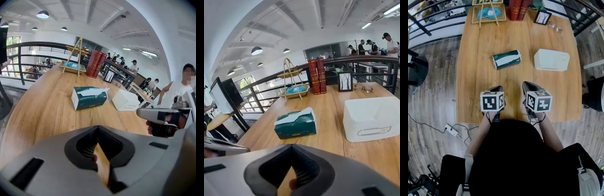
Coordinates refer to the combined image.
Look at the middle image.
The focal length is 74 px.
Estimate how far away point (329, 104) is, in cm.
43.2
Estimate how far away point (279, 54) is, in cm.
481.4
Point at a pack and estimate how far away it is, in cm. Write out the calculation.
Pixel: (295, 123)
Edge pixels: (274, 127), (315, 120)
Span in pixels = √((315 − 274)² + (127 − 120)²) = 42 px
Physical span ≈ 15.9 cm
Depth = focal length × physical span ÷ span in pixels = 74 × 15.9 ÷ 42 = 28.0 cm
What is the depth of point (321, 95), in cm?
56.6
